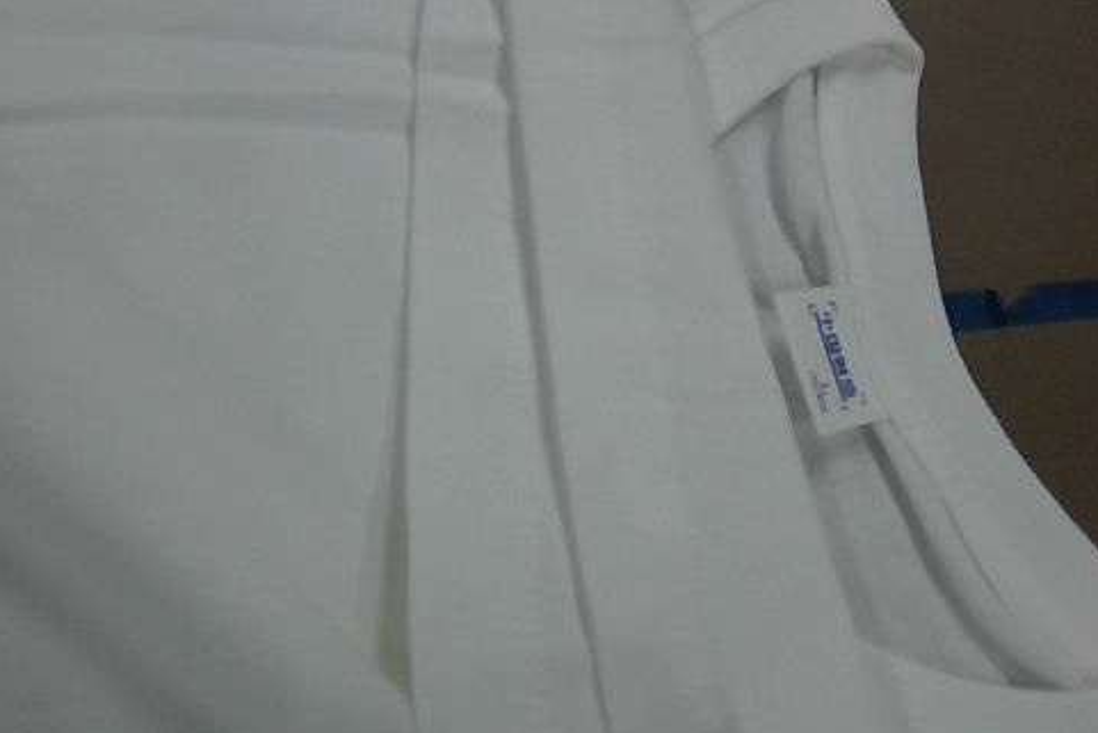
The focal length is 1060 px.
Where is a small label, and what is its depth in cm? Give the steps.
Location: (818, 318)
Endpoints: (809, 289), (848, 427)
Apparent size = √((848 - 809)² + (427 - 289)²) = 143 px
Physical size ≈ 3.1 cm
Distance from the camera = focal length · physical size / apparent size = 1060 · 3.1 / 143 = 23.0 cm
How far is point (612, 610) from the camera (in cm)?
19.1
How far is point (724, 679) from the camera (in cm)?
19.1
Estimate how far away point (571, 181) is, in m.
0.223
